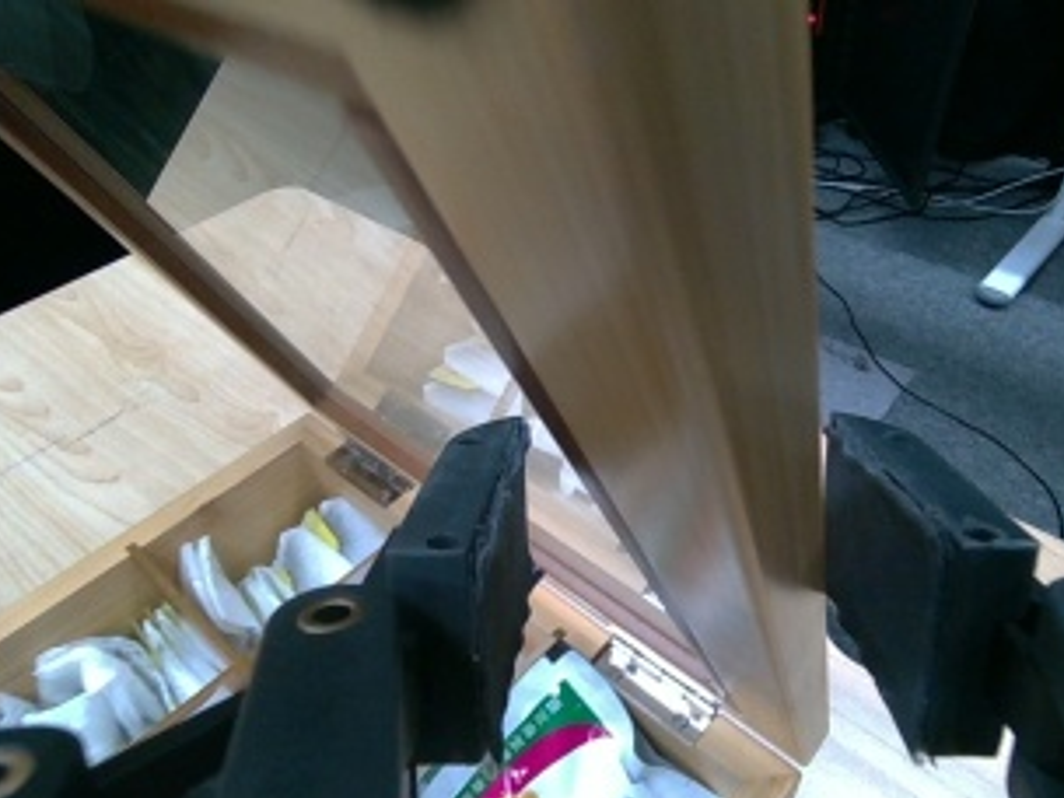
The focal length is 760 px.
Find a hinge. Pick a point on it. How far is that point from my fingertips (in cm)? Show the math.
Where the fingertips would meet: pixel (674, 464), depth ≈ 11.2 cm
Hinge: pixel (663, 691), depth ≈ 22.1 cm
Ahead = object depth - fingertip depth = 22.1 - 11.2 = 10.9 cm
Right of the fingertips ≈ 0.5 cm
Down from the fingertips ≈ 7.3 cm
Straight-line distance = √(ahead² + right² + down²) = √(10.9² + 0.5² + 7.3²) = 13.1 cm
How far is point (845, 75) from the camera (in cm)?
188.7
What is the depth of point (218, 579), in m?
0.268
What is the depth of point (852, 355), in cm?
144.4
